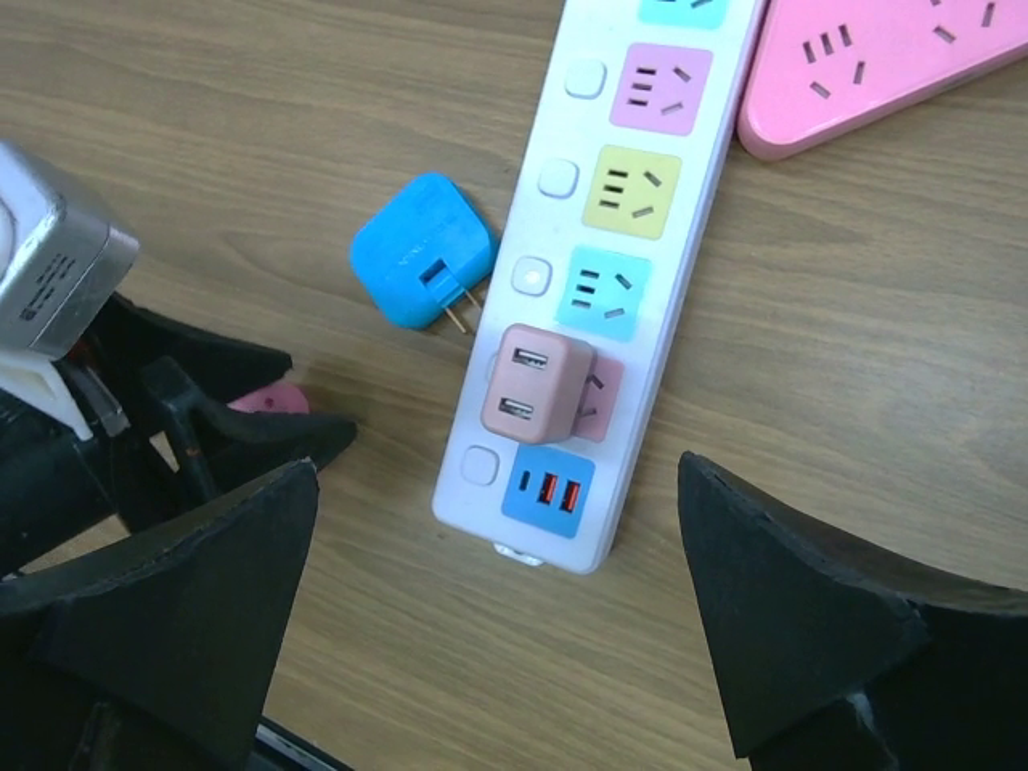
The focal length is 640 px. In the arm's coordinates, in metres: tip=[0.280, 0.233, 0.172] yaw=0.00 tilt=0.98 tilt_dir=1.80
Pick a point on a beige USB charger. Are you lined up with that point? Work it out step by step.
Beige USB charger: at (537, 383)
Spot straight below the gripper: (597, 455)
Error right in the image ≈ -0.010 m
Error up in the image ≈ 0.026 m
Image right, in the arm's axes = (cos(yaw), sin(yaw)) = (cos(0.00), sin(0.00)) = (1.000, 0.000)
Image up, in the arm's axes = (-sin(yaw), cos(yaw)) = (0.000, 1.000)
Move = error right · image right + error up · image up = -0.010 · (1.000, 0.000) + 0.026 · (0.000, 1.000) = (-0.010, 0.026) m
Goal = tip + move = (0.280, 0.233) + (-0.010, 0.026) = (0.270, 0.259) m
Length of the move = √((-0.010)² + 0.026²) = 0.028 m
Lined up (within 0.02 m)? 0.028 ≥ 0.02, so no
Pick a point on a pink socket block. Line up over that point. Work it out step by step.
Pink socket block: at (869, 73)
Spot straight below the gripper: (597, 455)
Error right in the image ≈ 0.105 m
Error up in the image ≈ 0.136 m
Image right, in the arm's axes = (cos(yaw), sin(yaw)) = (cos(0.00), sin(0.00)) = (1.000, 0.000)
Image up, in the arm's axes = (-sin(yaw), cos(yaw)) = (0.000, 1.000)
Move = error right · image right + error up · image up = 0.105 · (1.000, 0.000) + 0.136 · (0.000, 1.000) = (0.105, 0.136) m
Goal = tip + move = (0.280, 0.233) + (0.105, 0.136) = (0.385, 0.369) m
Length of the move = √(0.105² + 0.136²) = 0.172 m
Lined up before moving (within 0.02 m)? 0.172 ≥ 0.02, so no
